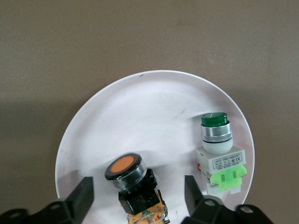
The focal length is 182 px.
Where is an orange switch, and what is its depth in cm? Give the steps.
Pixel: (133, 181)
Endpoints: (120, 202), (157, 183)
Span in the image = sqrt((157 - 120)**2 + (202 - 183)**2) = 42 px
Actual span ~ 3.5 cm
Distance = focal length * actual span / span in the image = 182 * 3.5 / 42 = 15.2 cm
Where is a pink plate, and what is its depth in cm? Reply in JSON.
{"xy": [140, 107], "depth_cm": 16.8}
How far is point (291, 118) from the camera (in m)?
0.20
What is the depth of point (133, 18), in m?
0.16
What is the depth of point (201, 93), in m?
0.17
